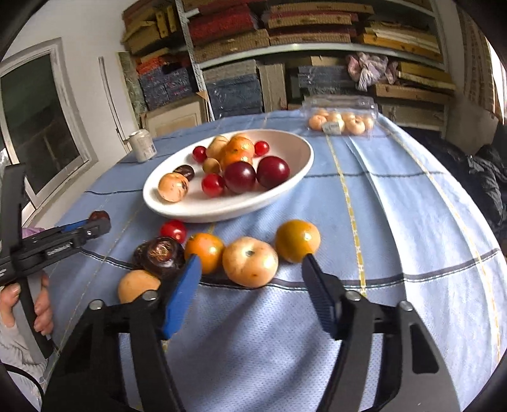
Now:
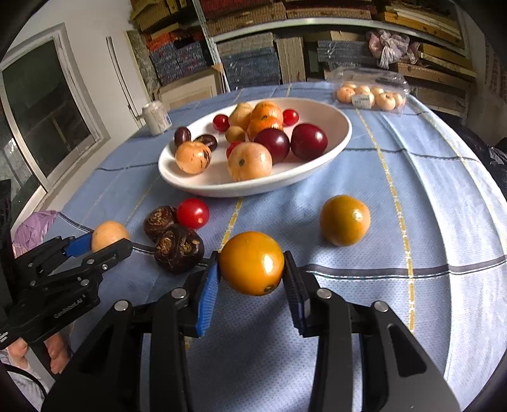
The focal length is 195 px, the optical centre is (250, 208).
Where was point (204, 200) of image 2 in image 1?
[182, 225]
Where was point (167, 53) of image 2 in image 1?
[155, 78]
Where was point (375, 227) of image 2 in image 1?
[329, 244]
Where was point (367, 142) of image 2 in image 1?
[331, 168]
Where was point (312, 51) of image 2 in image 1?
[294, 77]
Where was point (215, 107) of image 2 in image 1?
[197, 137]
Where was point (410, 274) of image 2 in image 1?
[363, 284]
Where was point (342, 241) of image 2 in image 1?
[294, 258]
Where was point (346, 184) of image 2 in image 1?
[305, 208]
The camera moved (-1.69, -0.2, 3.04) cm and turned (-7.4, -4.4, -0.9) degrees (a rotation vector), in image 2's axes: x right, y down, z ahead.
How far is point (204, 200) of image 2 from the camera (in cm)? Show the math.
Match in image 1: (182, 225)
Lens distortion: small
Corrected for the turn = (182, 225) rotated by (7.4, 4.4, 0.9) degrees = (198, 199)
Parallax in x = 198 − 204 = -6 px, too small to triangulate
Depth ≈ 21.2 cm
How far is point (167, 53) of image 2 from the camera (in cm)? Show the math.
Match in image 1: (155, 78)
Lens distortion: too large to triangulate
Depth ≈ 111.9 cm
